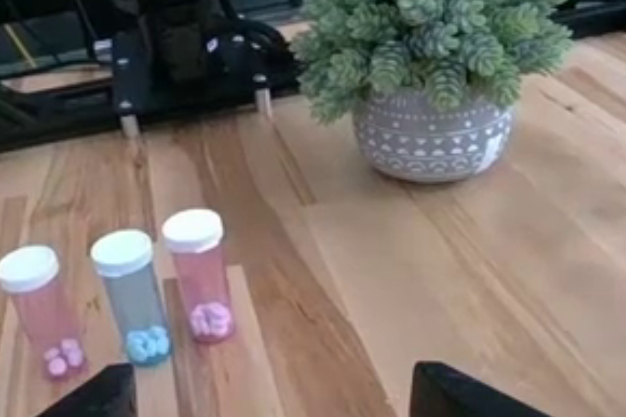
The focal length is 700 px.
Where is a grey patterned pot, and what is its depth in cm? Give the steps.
Location: (432, 148)
Edge pixels: (354, 128), (504, 148)
Size in pixels = sqrt((504 - 354)^2 + (148 - 128)^2) = 151 px
True size ≈ 8.7 cm
Distance from the camera = focal length * true size / size in pixels = 700 * 8.7 / 151 = 40.3 cm
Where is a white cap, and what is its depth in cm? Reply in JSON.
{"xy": [24, 271], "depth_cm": 30.1}
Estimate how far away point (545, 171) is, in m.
0.418
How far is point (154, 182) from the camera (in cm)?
48.0
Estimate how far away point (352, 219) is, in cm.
40.7
